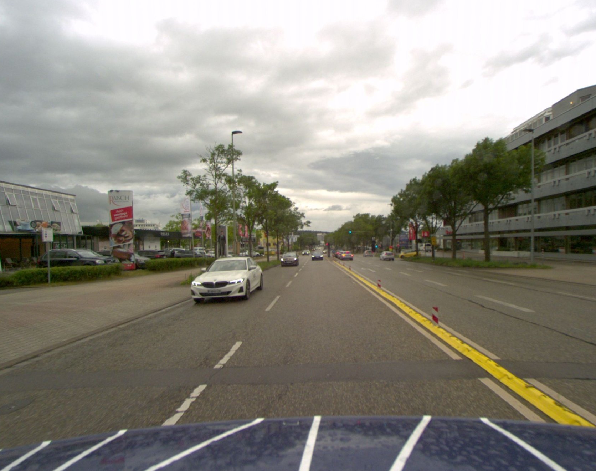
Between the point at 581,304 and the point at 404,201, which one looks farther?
the point at 404,201

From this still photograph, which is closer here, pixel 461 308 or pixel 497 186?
pixel 461 308

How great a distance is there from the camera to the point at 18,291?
14.7 m

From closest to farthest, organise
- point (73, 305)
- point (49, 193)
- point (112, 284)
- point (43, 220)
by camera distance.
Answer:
point (73, 305), point (112, 284), point (43, 220), point (49, 193)

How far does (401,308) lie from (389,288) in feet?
16.0

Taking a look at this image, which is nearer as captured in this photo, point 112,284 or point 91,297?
point 91,297

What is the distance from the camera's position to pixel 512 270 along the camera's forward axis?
74.2 feet

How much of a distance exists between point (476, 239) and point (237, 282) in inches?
2392

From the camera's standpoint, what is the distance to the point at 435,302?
9.98 metres

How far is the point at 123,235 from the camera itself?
2302 centimetres

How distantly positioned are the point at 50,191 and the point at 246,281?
36228mm

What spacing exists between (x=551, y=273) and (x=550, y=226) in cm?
2358

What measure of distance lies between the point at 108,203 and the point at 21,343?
1869 cm

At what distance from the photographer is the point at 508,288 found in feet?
42.6

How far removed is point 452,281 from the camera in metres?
16.1

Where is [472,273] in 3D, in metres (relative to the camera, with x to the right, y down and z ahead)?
(12.20, 2.64, 21.64)

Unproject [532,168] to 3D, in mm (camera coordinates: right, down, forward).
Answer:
(18782, -5328, 25030)

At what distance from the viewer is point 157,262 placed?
24.0 m

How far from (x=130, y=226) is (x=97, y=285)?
758 centimetres

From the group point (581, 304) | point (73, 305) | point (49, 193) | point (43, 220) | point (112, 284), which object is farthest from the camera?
point (49, 193)

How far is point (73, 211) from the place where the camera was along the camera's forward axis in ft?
129

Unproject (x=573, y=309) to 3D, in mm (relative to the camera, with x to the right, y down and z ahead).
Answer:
(7648, 2055, 8385)

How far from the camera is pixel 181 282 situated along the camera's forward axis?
58.5ft
